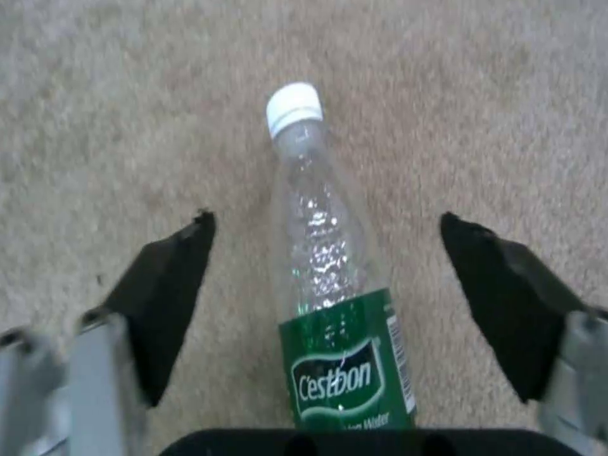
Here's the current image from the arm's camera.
the spot at pixel x=500, y=208 depth	20.9 cm.
the spot at pixel x=522, y=157 z-depth	21.6 cm.
sensor-to-spot at pixel x=475, y=61 distance	22.3 cm.
direct distance the spot at pixel x=563, y=91–the spot at pixel x=500, y=208	8.7 cm.
farther from camera (the spot at pixel x=563, y=91 vs the spot at pixel x=322, y=360)	The spot at pixel x=563, y=91.
